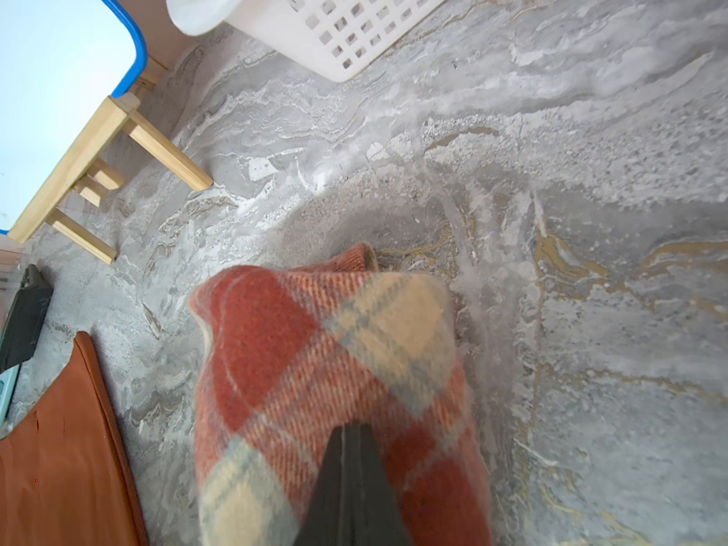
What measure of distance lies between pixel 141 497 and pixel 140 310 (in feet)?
0.543

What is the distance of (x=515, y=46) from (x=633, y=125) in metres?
0.073

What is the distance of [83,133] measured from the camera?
230 mm

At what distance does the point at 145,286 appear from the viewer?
328mm

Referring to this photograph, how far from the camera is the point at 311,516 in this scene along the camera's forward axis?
61 mm

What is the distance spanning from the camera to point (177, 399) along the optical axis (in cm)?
27.2

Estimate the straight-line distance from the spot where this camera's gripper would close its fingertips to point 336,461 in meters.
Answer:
0.020

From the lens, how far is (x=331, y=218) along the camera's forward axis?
8.48 inches

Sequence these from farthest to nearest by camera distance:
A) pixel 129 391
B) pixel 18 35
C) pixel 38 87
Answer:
pixel 129 391, pixel 38 87, pixel 18 35

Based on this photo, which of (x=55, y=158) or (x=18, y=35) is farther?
(x=55, y=158)

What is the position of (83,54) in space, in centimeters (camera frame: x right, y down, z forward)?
(-19.1, -13.9, 20.2)

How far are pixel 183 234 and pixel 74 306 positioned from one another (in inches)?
10.09

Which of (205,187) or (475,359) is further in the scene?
(205,187)

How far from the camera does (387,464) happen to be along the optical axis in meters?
0.094

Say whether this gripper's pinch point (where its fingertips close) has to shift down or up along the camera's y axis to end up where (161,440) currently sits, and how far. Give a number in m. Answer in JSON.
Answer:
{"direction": "down", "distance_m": 0.092}

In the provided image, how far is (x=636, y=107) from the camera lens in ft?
0.457

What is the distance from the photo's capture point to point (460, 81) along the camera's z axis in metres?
0.182

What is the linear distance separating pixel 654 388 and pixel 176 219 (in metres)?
0.379

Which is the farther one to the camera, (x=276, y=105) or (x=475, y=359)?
(x=276, y=105)

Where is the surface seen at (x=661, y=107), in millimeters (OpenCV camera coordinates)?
(129, -67, 135)

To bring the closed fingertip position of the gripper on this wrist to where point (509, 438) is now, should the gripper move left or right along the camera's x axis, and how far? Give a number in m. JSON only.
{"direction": "right", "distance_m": 0.069}

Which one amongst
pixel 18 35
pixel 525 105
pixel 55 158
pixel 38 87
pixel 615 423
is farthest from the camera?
pixel 55 158

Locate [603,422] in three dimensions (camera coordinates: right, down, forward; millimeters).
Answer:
(99, 58, 130)

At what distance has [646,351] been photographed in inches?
4.97

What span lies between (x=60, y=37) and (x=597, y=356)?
0.356 metres

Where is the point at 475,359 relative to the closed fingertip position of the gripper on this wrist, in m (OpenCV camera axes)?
(0.058, -0.009, 0.061)
